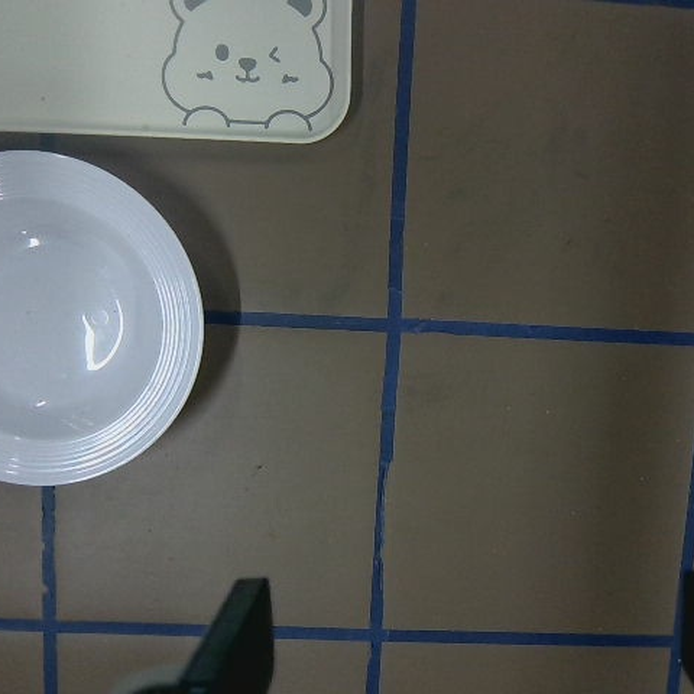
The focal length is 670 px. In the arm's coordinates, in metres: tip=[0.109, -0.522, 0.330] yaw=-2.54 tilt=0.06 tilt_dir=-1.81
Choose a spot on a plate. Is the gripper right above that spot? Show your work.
Plate: pixel (65, 317)
Going straight down, the gripper lands at: (421, 400)
Error right in the image ≈ -0.250 m
Error up in the image ≈ 0.067 m
Image right, in the arm's axes = (cos(yaw), sin(yaw)) = (cos(-2.54), sin(-2.54)) = (-0.824, -0.566)
Image up, in the arm's axes = (-sin(yaw), cos(yaw)) = (0.566, -0.824)
Move = error right × image right + error up × image up = -0.250 × (-0.824, -0.566) + 0.067 × (0.566, -0.824) = (0.244, 0.086) m
Target = tip + move = (0.109, -0.522) + (0.244, 0.086) = (0.353, -0.436) m
Length of the move = √(0.244² + 0.086²) = 0.259 m
Lined up (within 0.02 m)? 0.259 ≥ 0.02, so no
